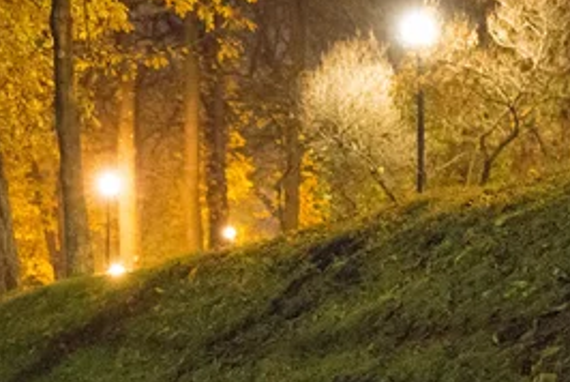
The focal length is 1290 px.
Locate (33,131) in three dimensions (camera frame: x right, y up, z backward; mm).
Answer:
(-3762, 887, -19499)

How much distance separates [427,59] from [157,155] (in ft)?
52.9

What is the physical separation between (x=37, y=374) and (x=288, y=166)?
1784cm

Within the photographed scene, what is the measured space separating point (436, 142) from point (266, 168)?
1556cm

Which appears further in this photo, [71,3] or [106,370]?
[71,3]

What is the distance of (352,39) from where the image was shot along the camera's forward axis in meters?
31.7

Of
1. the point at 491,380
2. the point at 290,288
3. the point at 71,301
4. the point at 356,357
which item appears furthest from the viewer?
the point at 71,301

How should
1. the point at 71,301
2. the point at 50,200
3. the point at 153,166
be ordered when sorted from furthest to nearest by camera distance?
the point at 153,166, the point at 50,200, the point at 71,301

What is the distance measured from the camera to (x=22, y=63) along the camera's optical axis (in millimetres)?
16990

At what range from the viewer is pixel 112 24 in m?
16.8

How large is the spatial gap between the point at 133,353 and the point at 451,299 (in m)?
3.29

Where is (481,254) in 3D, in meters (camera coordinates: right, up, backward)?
(1.22, -0.39, -8.06)

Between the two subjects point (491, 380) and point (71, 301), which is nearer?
point (491, 380)

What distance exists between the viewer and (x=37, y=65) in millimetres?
17218

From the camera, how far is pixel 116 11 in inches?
647

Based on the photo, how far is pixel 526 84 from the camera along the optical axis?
76.1 ft

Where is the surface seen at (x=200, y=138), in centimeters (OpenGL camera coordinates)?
(-182, 114, -2800)

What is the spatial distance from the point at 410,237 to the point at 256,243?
8.27 feet

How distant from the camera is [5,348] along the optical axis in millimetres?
12061

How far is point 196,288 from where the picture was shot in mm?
10858

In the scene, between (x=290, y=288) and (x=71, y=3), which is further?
(x=71, y=3)

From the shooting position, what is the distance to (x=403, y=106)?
28.2 metres

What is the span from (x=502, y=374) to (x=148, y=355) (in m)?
4.10
